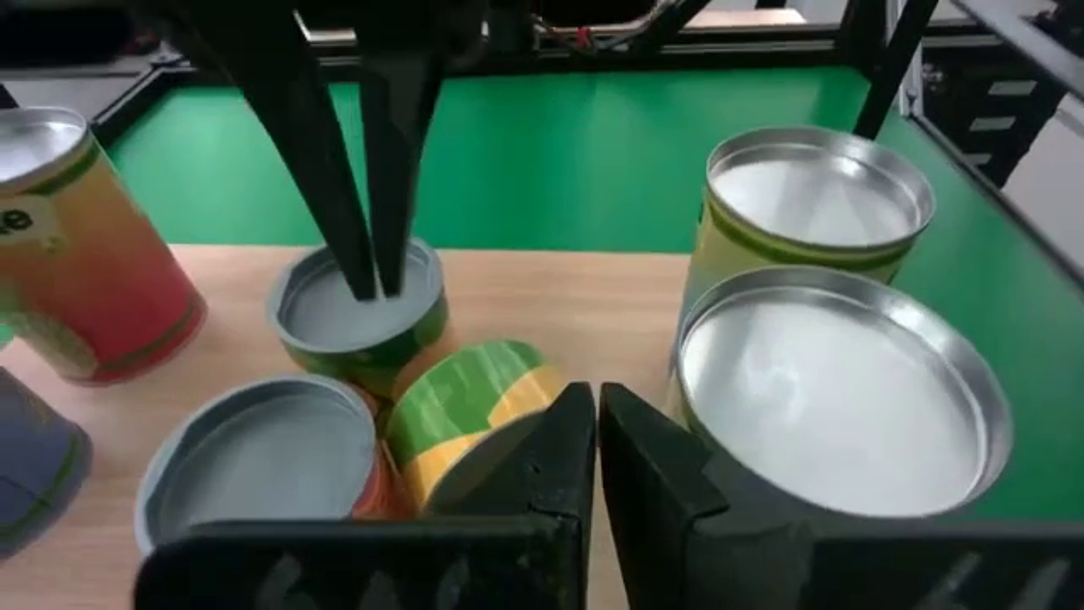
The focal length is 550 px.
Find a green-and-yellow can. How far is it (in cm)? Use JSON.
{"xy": [818, 200], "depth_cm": 17.0}
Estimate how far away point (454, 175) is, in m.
0.440
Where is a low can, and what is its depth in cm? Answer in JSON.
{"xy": [273, 458], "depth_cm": 16.3}
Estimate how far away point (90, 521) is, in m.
0.202
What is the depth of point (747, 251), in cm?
16.1
